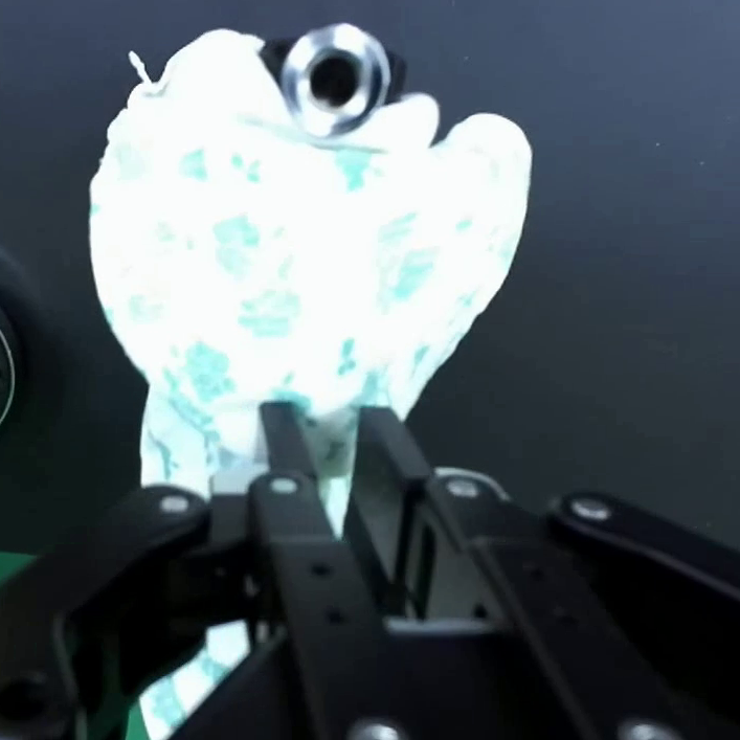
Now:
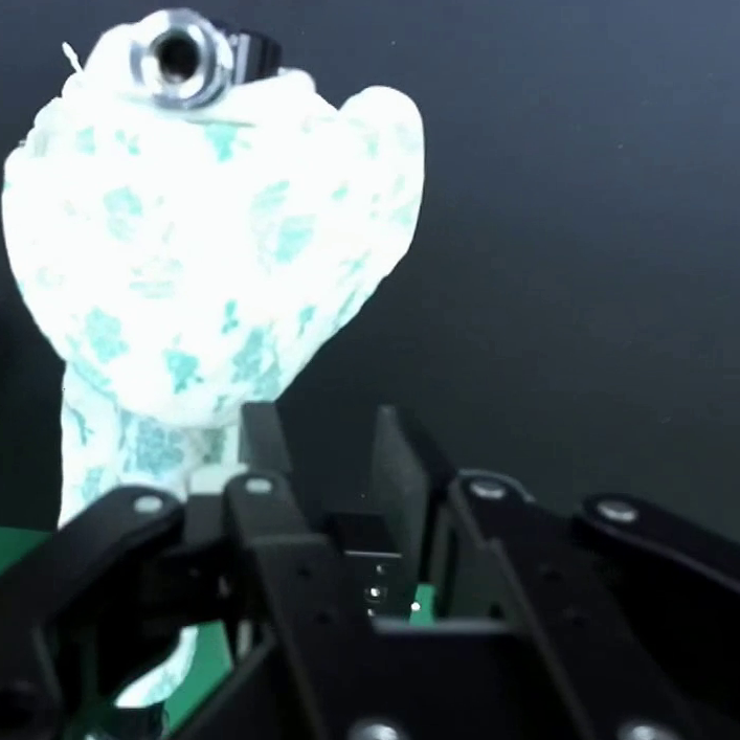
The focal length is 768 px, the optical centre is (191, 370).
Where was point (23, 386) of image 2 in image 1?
[80, 413]
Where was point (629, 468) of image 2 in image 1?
[713, 497]
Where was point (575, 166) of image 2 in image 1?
[662, 181]
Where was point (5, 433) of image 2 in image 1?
[57, 462]
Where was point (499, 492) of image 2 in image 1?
on the gripper
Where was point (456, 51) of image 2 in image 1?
[538, 61]
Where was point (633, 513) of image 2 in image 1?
on the gripper
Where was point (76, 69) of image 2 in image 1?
[144, 79]
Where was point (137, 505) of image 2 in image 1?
on the gripper
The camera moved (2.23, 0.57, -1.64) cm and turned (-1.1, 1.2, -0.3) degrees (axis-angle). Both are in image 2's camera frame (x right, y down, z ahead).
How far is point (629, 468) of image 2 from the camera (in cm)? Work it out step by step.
In image 1: (713, 497)
Lens distortion: small
Without the rotation = (713, 497) rotated by (1.1, -1.2, 0.3) degrees = (688, 483)
Parallax in x = 688 - 629 = 59 px
Pixels from centre = 688 - 191 = 497 px
Depth = (focal length * move right - pixels from centre * move ahead) / parallax = (768 * 2.23 - 497 * (-1.64)) / 59 = (1712.64 - (-815.08)) / 59 = 2527.72 / 59 = 42.8 cm
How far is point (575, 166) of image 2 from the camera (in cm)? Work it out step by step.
In image 1: (662, 181)
Lens distortion: small
Without the rotation = (662, 181) rotated by (1.1, -1.2, 0.3) degrees = (643, 170)
Parallax in x = 643 - 575 = 68 px
Pixels from centre = 643 - 191 = 452 px
Depth = (focal length * move right - pixels from centre * move ahead) / parallax = (768 * 2.23 - 452 * (-1.64)) / 68 = (1712.64 - (-741.28)) / 68 = 2453.92 / 68 = 36.1 cm
